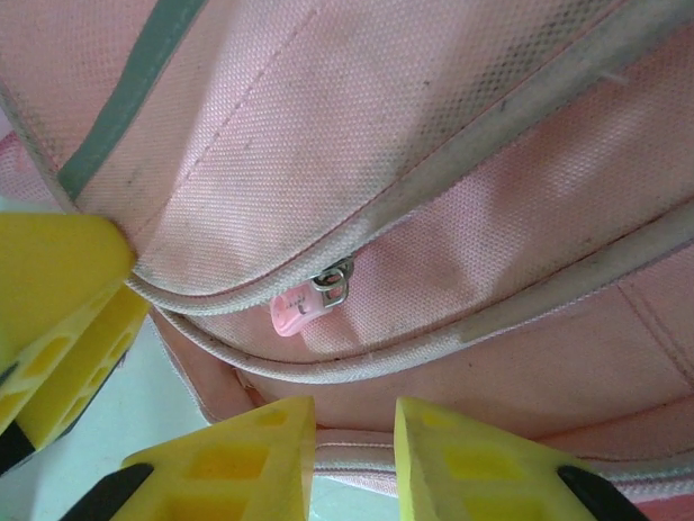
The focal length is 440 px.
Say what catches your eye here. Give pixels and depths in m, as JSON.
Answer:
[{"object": "backpack", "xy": [441, 136], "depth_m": 0.074}]

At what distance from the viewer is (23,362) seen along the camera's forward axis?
0.271ft

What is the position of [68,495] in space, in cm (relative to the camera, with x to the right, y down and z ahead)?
(-19.9, 16.8, 31.3)

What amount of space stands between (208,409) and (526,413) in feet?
0.333

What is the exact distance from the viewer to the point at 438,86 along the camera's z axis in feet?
0.235

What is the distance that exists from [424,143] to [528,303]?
0.131ft

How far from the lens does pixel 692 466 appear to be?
8.7 cm

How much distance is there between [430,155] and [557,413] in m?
0.070

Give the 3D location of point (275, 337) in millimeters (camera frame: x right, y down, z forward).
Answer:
(-20, 21, 121)

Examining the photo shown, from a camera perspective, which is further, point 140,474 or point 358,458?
point 358,458

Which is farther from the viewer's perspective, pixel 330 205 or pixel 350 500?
pixel 350 500

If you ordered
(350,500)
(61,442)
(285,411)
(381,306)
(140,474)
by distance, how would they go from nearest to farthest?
(140,474)
(285,411)
(381,306)
(350,500)
(61,442)

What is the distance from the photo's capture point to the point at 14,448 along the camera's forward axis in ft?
0.415

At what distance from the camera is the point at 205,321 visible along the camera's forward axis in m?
0.129

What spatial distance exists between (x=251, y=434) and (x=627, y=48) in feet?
0.273

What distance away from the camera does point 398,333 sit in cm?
10.4

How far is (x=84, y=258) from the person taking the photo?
3.84 inches

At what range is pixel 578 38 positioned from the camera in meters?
0.064
